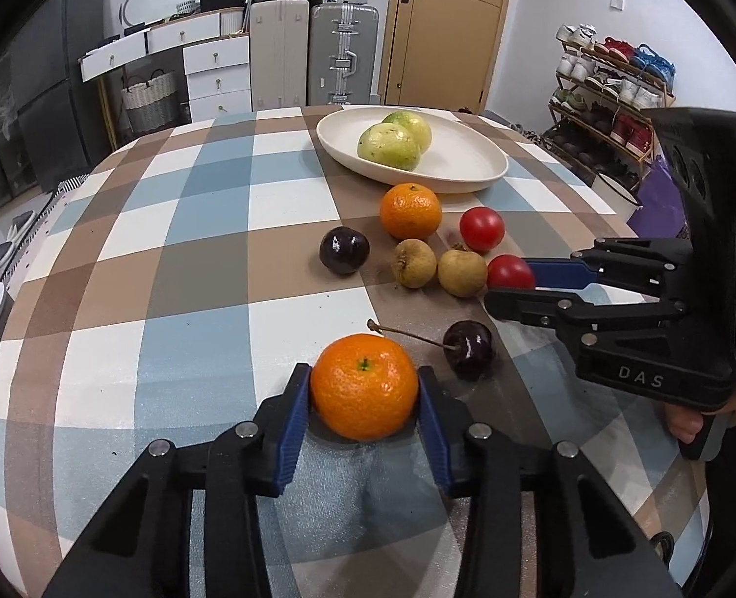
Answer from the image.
| the small orange @ x=365, y=402 z distance from camera | 96 millimeters. |
| the spot at x=454, y=508 distance to camera | 99 millimeters. |
| camera depth of the spot at x=184, y=423 | 108 millimeters. |
| depth to the spot at x=513, y=486 | 53 millimeters. |
| estimated depth of the spot at x=595, y=151 | 1122 millimeters. |
| camera-to-spot at x=265, y=530 distance | 86 millimeters. |
